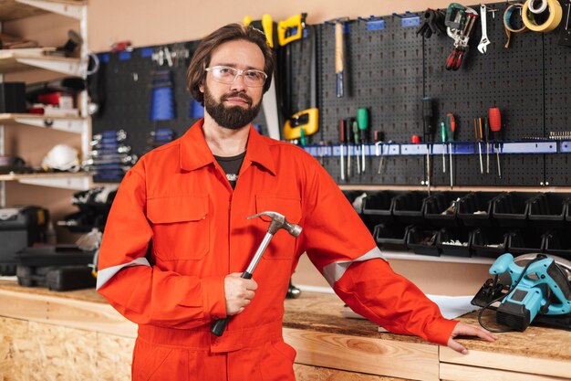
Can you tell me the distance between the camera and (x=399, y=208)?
122 inches

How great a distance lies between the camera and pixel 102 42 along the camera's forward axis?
446 centimetres

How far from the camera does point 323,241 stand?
2314mm

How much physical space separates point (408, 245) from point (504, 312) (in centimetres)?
68

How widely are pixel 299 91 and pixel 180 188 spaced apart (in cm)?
159

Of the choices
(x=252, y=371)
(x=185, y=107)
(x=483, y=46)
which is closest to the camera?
(x=252, y=371)

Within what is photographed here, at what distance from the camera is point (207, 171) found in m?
2.20

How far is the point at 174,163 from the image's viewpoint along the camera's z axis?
2.22 metres

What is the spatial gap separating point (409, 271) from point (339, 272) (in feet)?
3.98

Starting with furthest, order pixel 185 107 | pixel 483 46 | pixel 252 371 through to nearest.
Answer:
1. pixel 185 107
2. pixel 483 46
3. pixel 252 371

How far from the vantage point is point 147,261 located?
2.13m

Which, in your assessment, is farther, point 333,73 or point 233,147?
point 333,73

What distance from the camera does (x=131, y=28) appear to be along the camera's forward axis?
170 inches

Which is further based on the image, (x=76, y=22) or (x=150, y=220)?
(x=76, y=22)

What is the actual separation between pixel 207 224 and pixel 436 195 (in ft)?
4.29

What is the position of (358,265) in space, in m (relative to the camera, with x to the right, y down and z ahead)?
(0.24, 0.24, 2.28)

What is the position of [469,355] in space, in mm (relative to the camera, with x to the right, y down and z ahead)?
(606, 545, 2328)

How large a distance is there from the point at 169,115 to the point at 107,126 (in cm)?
54

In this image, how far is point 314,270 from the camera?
3715 mm

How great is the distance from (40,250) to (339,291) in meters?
1.97

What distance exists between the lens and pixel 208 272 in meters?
2.11

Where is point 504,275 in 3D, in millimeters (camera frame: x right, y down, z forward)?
(810, 313, 2605)

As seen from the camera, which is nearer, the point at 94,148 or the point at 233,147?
the point at 233,147
